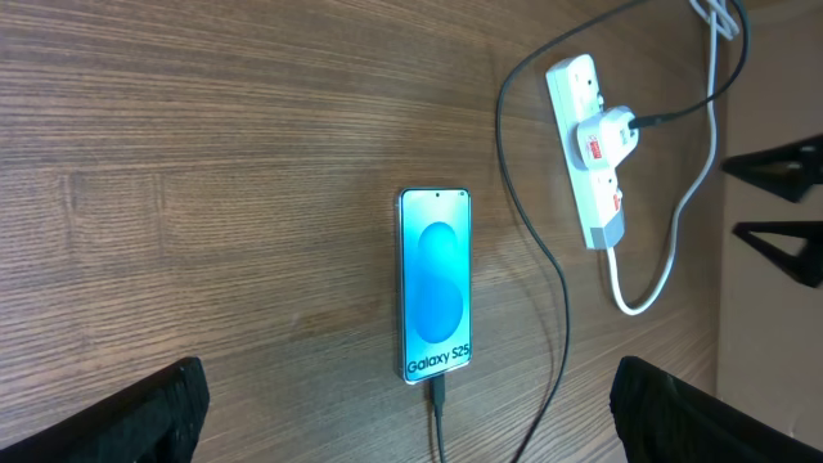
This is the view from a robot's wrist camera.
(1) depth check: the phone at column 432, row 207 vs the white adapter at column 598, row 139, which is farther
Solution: white adapter
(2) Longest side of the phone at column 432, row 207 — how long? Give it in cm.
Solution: 14.5
